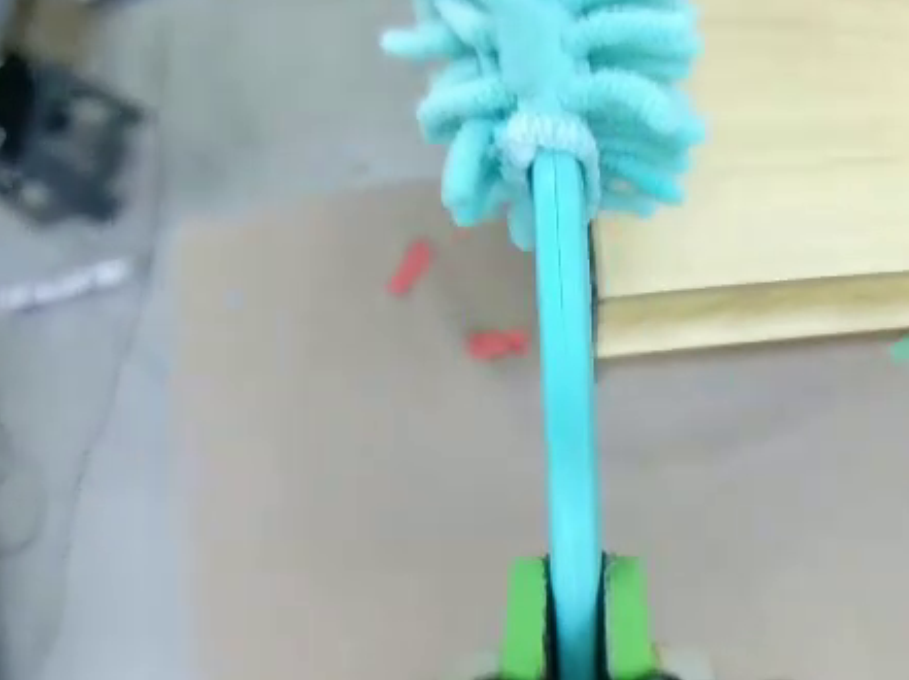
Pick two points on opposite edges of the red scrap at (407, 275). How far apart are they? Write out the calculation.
Actual span ~ 5.4 cm
Endpoints: (397, 295), (426, 242)
Apparent span = sqrt((426 - 397)**2 + (295 - 242)**2) = 60 px
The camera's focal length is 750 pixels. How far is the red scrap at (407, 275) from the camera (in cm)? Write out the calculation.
Depth = focal length * actual span / apparent span = 750 * 5.4 / 60 = 67.5 cm
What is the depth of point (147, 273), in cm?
162.3
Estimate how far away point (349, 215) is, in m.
0.670
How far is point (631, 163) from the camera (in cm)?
14.9
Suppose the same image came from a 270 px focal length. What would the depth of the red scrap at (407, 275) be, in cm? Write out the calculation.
Depth = focal length * actual span / apparent span = 270 * 5.4 / 60 = 24.3 cm
